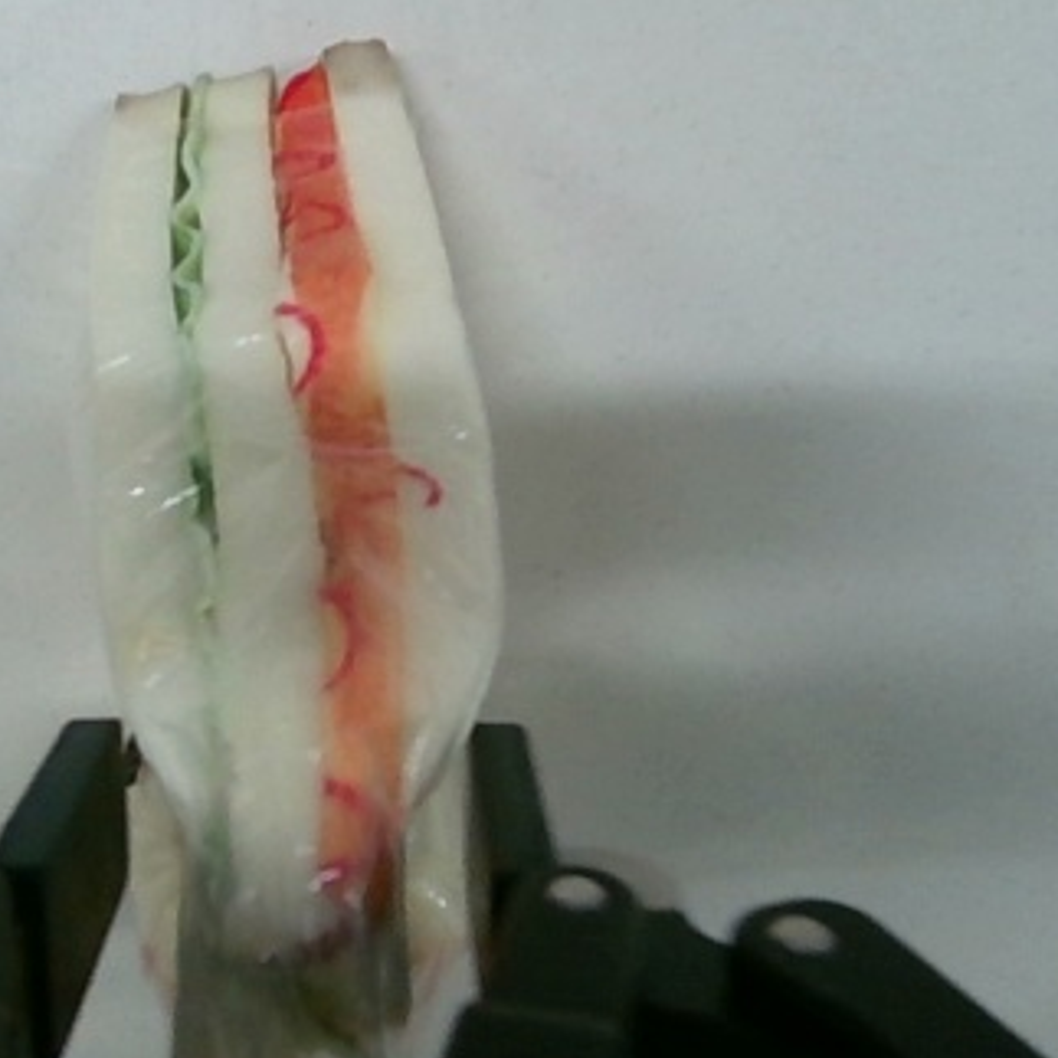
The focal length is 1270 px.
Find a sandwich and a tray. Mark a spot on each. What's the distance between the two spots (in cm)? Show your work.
Sandwich: pixel (293, 525), depth ≈ 15.1 cm
Tray: pixel (977, 67), depth ≈ 21.8 cm
Offset across the image ≈ 13.3 cm
Depth offset = 21.8 − 15.1 = 6.7 cm
Total distance = √(offset across the image² + depth offset²) = √(13.3² + 6.7²) = 14.9 cm
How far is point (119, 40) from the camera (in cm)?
21.2
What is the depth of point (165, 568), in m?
0.150
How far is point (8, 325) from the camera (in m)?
0.217
